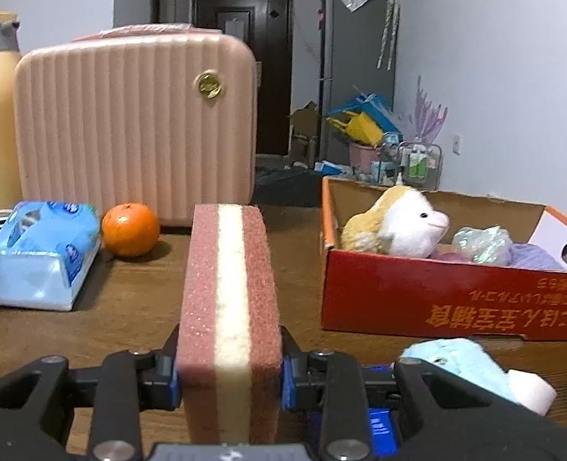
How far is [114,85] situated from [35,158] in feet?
0.465

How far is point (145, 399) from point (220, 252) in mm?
68

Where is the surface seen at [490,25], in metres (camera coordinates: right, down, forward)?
(0.901, -0.853, 1.377)

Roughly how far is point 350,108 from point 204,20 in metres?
2.564

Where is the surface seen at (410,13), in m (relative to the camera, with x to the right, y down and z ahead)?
(0.905, -1.458, 2.357)

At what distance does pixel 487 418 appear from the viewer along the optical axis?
0.217 ft

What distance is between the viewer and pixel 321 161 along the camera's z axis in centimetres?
308.4

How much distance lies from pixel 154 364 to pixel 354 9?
122.25 inches

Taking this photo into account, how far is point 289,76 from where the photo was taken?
4.487 metres

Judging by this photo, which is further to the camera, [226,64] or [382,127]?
[382,127]

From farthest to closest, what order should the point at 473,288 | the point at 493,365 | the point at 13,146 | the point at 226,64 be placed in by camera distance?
the point at 13,146
the point at 226,64
the point at 473,288
the point at 493,365

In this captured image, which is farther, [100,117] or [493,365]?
[100,117]

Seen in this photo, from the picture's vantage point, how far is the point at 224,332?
117 millimetres

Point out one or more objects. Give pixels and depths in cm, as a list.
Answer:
- tissue pack (37, 258): 28.0 cm
- box (422, 301): 29.5 cm
- orange (130, 229): 38.9 cm
- pink ribbed case (133, 124): 42.1 cm
- pink sponge (229, 307): 12.7 cm

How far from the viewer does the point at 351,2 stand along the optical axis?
263.1 centimetres

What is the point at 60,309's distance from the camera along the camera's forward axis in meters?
0.299

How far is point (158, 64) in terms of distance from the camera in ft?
1.307

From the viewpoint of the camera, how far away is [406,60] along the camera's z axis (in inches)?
100.17
